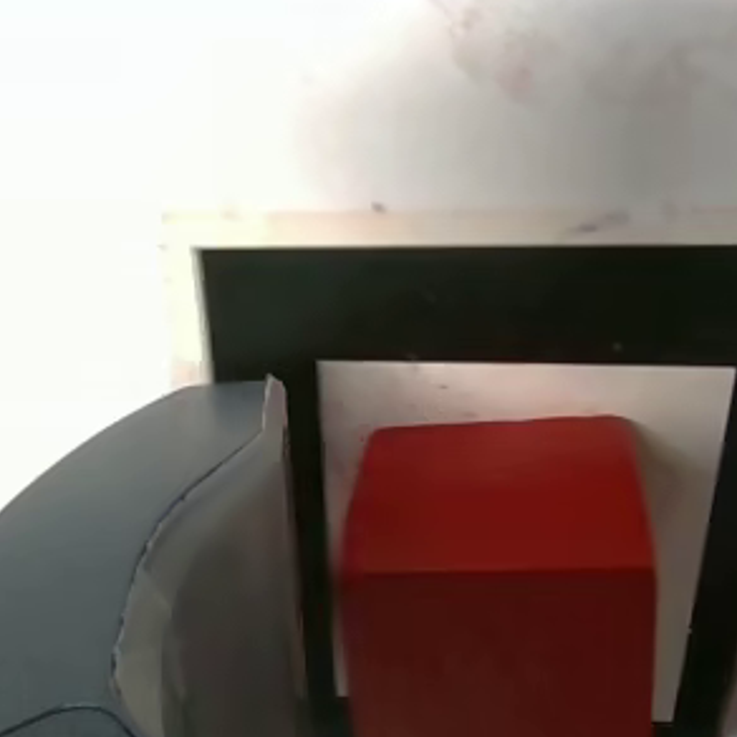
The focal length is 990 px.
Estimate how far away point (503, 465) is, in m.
0.142
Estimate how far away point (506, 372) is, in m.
0.149
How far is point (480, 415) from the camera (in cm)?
15.3
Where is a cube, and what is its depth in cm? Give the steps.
Location: (495, 599)
Opposite edges: (339, 609), (655, 596)
Apparent size = √((655 - 339)² + (609 - 596)²) = 316 px
True size ≈ 3.9 cm
Depth = focal length · true size / apparent size = 990 · 3.9 / 316 = 12.2 cm
